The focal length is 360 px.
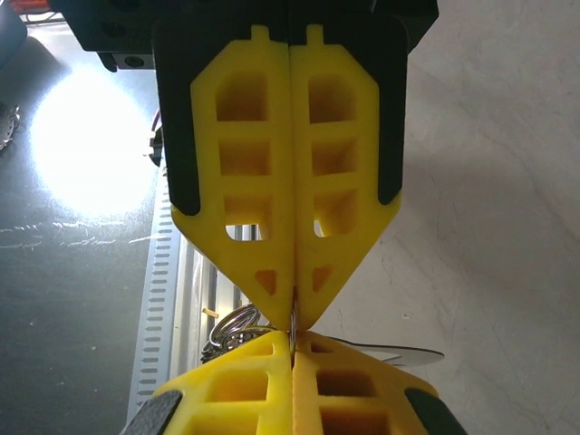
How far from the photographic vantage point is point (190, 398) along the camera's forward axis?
0.205 ft

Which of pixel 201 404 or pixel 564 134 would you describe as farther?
pixel 564 134

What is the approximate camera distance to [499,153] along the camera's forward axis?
0.466m

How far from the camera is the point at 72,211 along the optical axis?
0.476m

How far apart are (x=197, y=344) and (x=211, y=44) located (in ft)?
1.245

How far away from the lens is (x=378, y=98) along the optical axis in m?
0.075

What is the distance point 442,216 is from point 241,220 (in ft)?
1.339

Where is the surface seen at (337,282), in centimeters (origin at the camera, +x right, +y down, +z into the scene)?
(1.2, 1.5, 8.2)

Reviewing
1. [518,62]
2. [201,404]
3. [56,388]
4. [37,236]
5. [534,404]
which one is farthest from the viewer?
[518,62]

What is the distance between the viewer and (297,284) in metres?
0.081

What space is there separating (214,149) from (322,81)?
0.027 metres

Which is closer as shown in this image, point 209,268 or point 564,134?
point 209,268

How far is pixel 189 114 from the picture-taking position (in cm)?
6.9

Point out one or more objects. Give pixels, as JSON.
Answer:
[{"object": "keyring", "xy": [231, 328]}]

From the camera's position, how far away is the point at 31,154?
521 millimetres

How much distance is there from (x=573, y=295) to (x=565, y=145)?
0.204 metres

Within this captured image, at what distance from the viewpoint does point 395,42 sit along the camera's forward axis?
74mm

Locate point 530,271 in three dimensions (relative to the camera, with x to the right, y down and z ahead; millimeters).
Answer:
(278, 60, 401)
